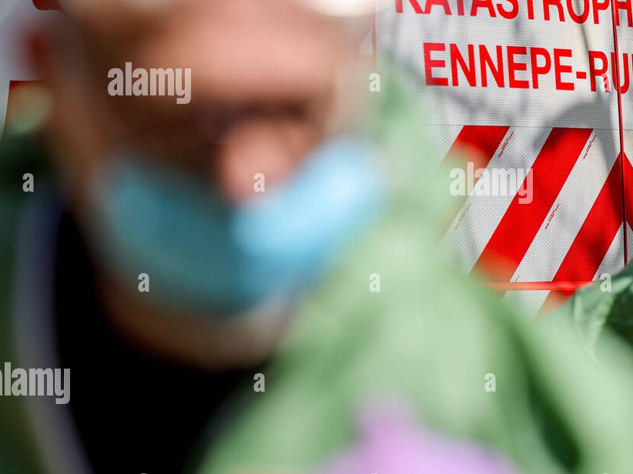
| measured depth of the blue face mask | 88.3 cm |
